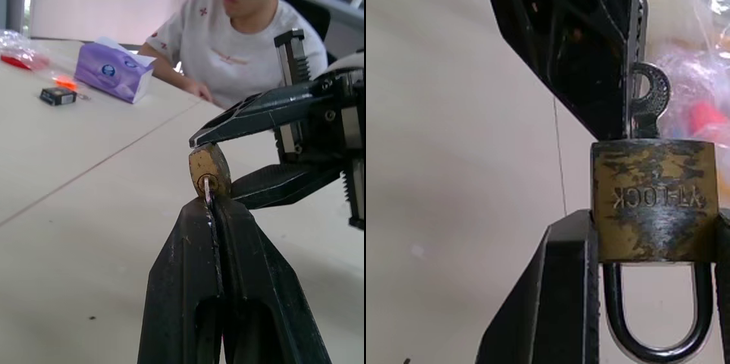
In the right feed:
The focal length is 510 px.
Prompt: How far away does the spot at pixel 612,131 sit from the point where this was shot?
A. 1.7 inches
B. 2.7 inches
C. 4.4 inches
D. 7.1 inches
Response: C. 4.4 inches

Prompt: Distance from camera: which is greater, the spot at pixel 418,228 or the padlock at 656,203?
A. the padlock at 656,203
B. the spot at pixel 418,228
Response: B. the spot at pixel 418,228

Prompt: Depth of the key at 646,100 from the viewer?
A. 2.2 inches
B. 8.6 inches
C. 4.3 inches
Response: C. 4.3 inches

